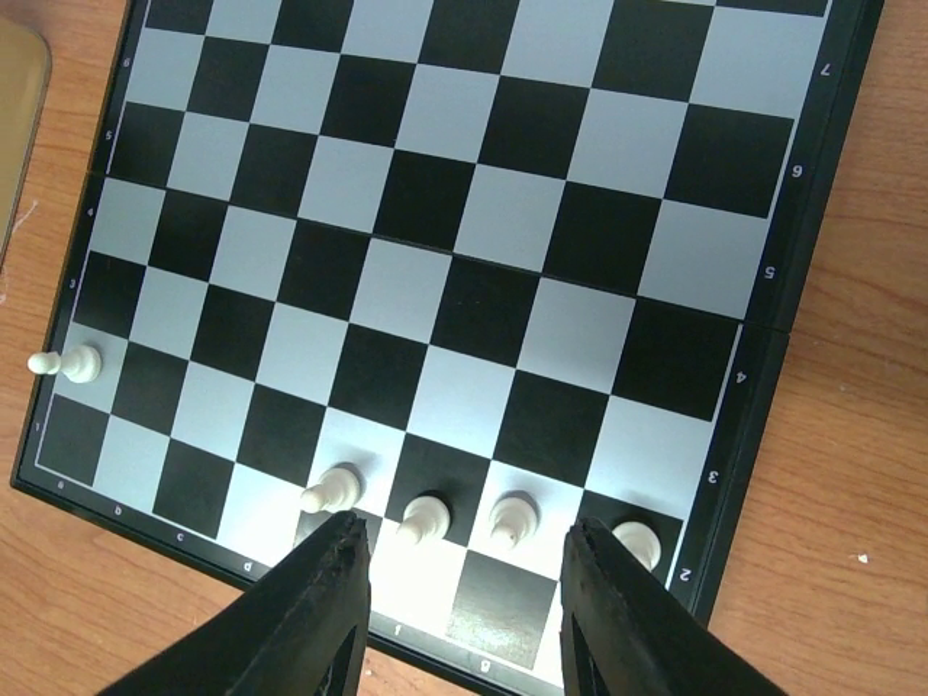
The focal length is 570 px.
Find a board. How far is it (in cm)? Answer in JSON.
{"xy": [469, 253], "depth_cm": 19.6}
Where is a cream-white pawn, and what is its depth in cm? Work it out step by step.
Position in the image: (635, 535)
Opposite edges: (624, 524), (658, 558)
Span in the image = sqrt((658 - 624)**2 + (558 - 524)**2) = 48 px
Real span ~ 1.4 cm
Depth = focal length * real span / span in the image = 570 * 1.4 / 48 = 16.6 cm
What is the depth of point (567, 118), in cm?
19.0
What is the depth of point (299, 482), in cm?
20.9
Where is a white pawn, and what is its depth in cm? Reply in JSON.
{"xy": [81, 363], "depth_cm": 23.0}
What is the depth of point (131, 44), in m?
0.24
